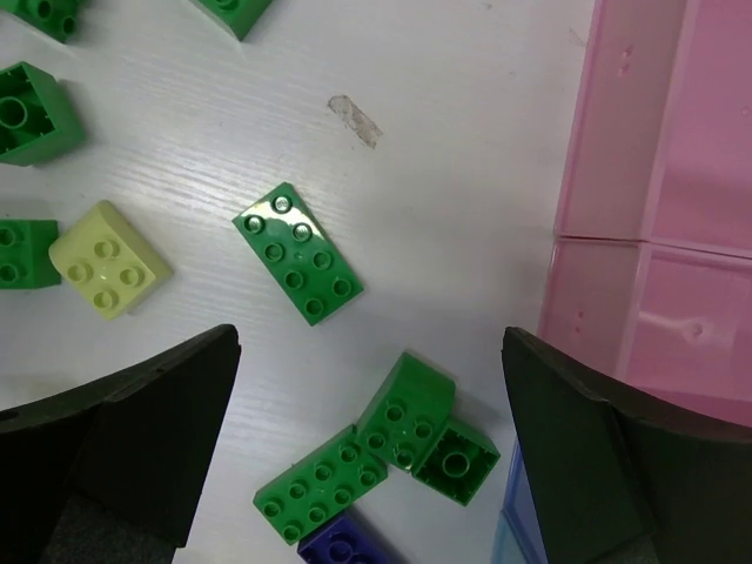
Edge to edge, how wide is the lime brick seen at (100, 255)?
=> 44 millimeters
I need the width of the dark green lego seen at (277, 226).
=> 32 millimeters
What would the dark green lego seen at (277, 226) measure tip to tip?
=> 63 millimeters
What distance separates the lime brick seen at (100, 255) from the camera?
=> 203 millimeters
